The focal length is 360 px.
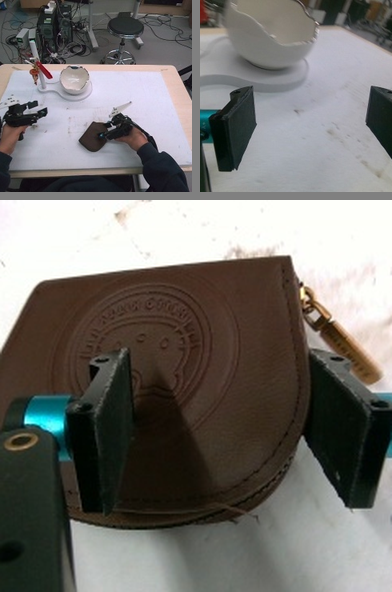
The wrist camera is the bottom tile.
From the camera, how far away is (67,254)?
0.178 m

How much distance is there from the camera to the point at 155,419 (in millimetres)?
95

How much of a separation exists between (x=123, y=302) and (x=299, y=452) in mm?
73

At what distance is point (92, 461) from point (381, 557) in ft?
0.268

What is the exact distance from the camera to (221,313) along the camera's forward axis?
0.100 meters

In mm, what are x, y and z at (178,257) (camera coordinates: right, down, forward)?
(-8, -62, 159)

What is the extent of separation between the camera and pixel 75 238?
182 millimetres

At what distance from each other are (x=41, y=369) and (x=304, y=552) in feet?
0.308

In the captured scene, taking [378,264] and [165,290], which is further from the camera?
[378,264]

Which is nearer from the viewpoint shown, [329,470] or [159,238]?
[329,470]

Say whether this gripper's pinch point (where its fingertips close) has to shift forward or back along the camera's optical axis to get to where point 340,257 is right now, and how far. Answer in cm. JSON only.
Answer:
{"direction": "forward", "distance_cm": 2.8}

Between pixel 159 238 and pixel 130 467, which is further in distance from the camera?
pixel 159 238

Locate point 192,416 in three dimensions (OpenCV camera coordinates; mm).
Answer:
(-1, 5, 92)

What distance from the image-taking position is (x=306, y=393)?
90mm

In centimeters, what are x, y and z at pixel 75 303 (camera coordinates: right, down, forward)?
(-3.9, -3.0, 11.3)

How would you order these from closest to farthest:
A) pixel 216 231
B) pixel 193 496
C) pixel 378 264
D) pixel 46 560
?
pixel 46 560
pixel 193 496
pixel 378 264
pixel 216 231

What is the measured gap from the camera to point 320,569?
9.9cm

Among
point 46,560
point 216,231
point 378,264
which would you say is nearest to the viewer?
point 46,560

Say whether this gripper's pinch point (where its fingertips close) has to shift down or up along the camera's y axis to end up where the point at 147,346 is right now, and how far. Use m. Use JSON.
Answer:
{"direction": "up", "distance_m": 0.021}

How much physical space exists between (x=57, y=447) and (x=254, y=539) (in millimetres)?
67

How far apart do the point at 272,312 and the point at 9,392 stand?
0.269 feet

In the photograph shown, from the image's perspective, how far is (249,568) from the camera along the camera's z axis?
0.104 m

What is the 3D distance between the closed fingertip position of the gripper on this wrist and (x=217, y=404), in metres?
0.022

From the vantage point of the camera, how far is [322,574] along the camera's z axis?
9.9cm

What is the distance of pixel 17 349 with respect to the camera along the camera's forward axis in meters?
0.114

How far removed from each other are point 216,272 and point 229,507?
0.219 ft

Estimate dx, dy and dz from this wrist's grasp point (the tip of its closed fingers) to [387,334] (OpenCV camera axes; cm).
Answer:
(6.0, -2.7, 1.0)
